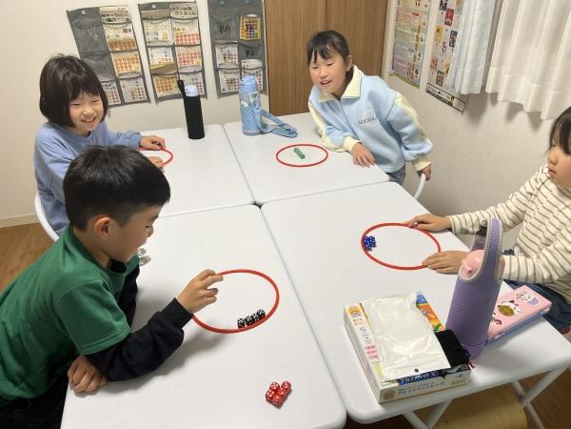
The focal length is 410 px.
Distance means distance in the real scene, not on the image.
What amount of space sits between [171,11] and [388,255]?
1.80 meters

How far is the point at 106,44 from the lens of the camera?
2.14m

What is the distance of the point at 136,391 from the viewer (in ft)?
2.46

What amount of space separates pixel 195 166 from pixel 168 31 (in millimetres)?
1001

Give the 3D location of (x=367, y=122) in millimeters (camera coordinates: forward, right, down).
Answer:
(1687, 342, -381)

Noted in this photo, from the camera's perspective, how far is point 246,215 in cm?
126

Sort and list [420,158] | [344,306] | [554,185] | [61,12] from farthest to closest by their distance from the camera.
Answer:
1. [61,12]
2. [420,158]
3. [554,185]
4. [344,306]

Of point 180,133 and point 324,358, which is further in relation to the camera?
point 180,133

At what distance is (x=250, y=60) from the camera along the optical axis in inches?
92.4

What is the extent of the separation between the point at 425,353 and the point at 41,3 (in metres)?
2.34

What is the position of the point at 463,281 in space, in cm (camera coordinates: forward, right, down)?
(69, 30, 11)

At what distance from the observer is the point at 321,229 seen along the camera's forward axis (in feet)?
3.88

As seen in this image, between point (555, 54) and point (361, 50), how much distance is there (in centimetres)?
129

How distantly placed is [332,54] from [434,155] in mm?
900

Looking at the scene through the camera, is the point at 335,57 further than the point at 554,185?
Yes

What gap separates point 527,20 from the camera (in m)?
1.41

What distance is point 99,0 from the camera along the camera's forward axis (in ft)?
6.72

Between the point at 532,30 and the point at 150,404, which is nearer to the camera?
the point at 150,404

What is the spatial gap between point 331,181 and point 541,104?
31.1 inches

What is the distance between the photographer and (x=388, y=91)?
1.64 m

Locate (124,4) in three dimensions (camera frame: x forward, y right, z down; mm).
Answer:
(2080, -825, -1074)

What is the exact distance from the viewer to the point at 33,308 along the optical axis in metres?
0.80

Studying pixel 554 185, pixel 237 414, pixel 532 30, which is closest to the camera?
pixel 237 414
